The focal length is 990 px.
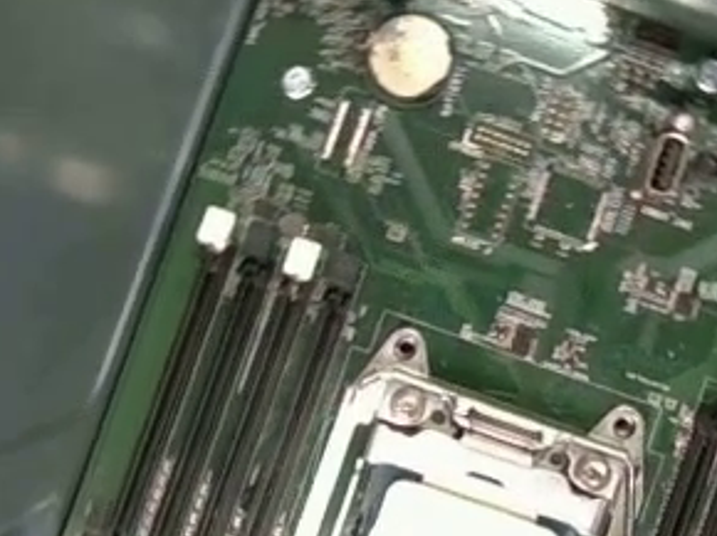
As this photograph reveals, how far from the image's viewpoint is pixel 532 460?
23.0 cm

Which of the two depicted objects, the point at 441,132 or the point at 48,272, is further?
the point at 441,132

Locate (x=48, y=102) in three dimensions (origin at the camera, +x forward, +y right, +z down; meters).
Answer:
(0.149, -0.046, -0.025)

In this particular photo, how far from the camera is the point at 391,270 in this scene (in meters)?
0.24

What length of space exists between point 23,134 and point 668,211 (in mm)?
153

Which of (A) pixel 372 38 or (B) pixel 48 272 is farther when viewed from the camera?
(A) pixel 372 38

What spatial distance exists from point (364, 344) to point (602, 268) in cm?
6.0

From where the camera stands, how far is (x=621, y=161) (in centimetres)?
23.6

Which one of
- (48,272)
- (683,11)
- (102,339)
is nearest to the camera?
(48,272)

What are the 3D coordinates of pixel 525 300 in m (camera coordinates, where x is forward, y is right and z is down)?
(0.236, 0.040, 0.008)

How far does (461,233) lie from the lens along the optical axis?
0.778 ft

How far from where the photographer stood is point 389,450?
23.0 centimetres

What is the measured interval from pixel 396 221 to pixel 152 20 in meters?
0.08

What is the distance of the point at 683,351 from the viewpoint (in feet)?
0.77

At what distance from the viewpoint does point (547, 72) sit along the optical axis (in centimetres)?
23.7

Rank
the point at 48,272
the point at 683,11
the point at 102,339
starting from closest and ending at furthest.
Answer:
the point at 48,272, the point at 102,339, the point at 683,11

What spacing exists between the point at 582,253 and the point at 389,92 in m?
0.06

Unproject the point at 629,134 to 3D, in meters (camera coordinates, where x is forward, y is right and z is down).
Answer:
(0.236, 0.066, -0.033)

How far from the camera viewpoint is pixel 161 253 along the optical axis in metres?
0.24

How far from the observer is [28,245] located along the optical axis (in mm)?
162

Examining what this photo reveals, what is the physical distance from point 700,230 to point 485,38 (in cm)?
7.0

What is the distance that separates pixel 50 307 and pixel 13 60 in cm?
6.3
